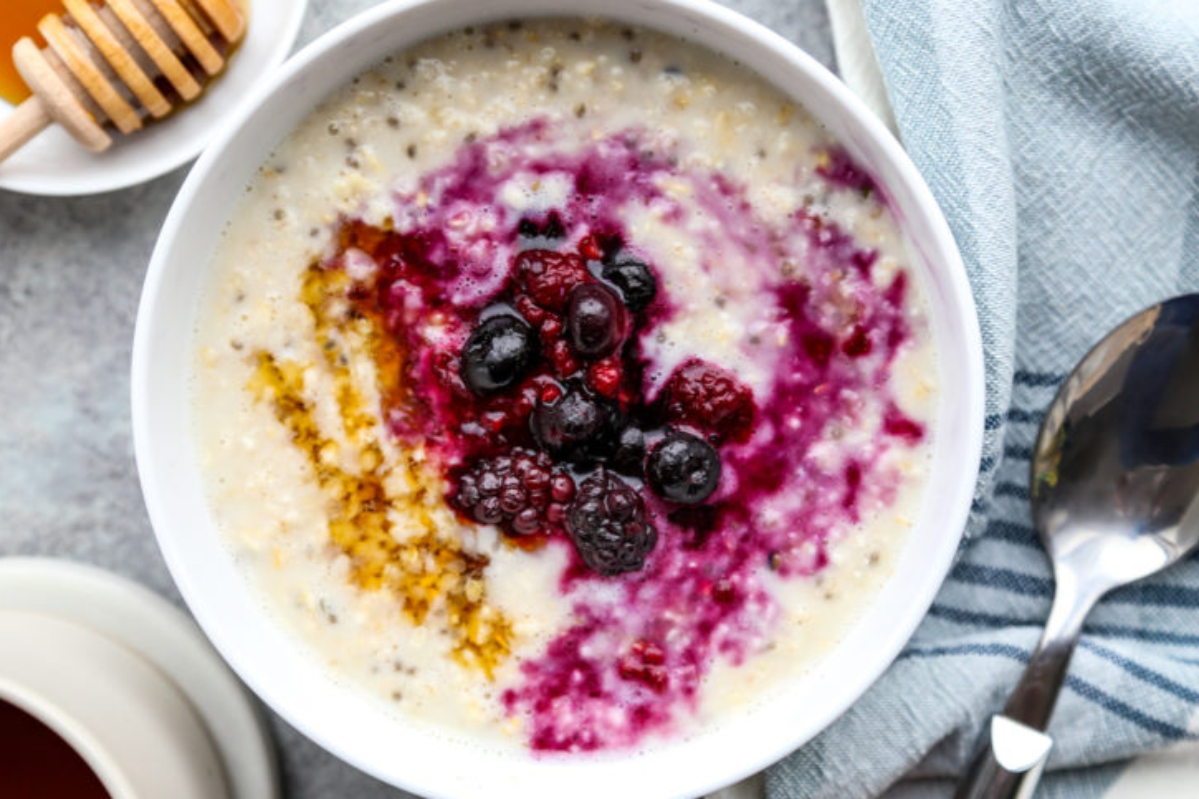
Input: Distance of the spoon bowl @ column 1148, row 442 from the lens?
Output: about 44.3 centimetres
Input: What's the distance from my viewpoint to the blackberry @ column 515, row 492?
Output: about 40.7 centimetres
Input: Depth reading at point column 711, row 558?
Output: about 41.4 centimetres
